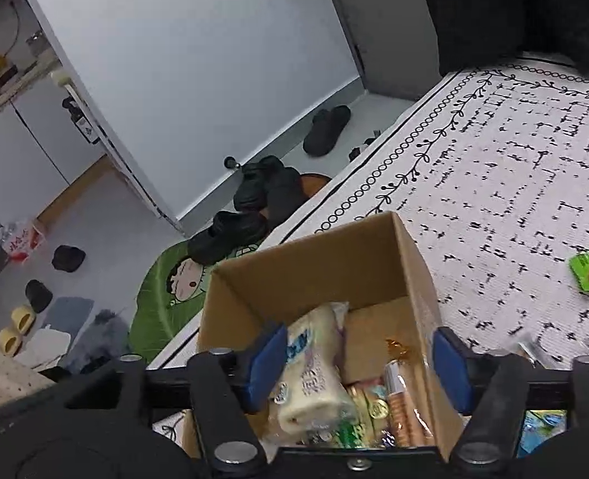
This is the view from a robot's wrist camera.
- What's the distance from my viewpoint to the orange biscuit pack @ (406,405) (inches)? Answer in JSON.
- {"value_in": 8.8}
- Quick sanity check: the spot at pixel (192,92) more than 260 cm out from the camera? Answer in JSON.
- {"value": false}
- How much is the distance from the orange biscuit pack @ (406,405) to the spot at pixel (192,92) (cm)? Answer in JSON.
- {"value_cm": 120.6}
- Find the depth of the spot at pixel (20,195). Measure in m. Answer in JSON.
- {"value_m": 1.989}
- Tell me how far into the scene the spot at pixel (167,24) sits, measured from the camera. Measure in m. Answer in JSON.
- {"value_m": 1.085}
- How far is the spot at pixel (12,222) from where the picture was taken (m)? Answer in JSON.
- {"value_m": 1.925}
